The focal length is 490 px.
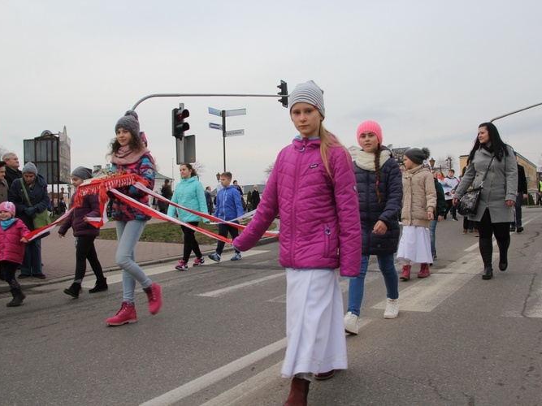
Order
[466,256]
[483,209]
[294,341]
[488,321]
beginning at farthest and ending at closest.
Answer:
[466,256] > [483,209] > [488,321] > [294,341]

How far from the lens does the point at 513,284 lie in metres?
6.07

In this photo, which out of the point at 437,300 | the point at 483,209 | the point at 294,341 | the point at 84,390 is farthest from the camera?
the point at 483,209

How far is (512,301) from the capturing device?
5.18 metres

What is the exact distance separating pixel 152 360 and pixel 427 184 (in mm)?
4511

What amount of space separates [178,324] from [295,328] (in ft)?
7.96

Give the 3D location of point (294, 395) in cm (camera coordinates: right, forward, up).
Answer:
(13, 267, -106)

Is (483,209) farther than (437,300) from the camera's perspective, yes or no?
Yes

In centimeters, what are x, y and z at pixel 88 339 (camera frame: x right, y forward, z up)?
(-165, 441, -124)

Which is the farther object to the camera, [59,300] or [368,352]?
[59,300]

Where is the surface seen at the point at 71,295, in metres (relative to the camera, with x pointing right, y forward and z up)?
(-2.60, 6.33, -1.21)

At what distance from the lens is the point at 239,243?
10.0 ft

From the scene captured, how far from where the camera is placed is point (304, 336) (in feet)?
8.84

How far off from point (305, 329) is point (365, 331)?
1.76 m

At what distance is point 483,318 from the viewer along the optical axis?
455 centimetres

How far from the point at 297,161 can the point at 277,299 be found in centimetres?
325

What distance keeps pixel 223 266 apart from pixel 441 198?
4.12 m

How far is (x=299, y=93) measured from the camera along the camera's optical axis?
2.90 m

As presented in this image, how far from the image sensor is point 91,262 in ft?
22.3

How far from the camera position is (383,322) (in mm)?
4559

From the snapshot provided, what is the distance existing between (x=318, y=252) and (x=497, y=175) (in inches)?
190

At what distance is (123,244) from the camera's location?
4.77 meters

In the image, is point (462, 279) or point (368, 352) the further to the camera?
point (462, 279)
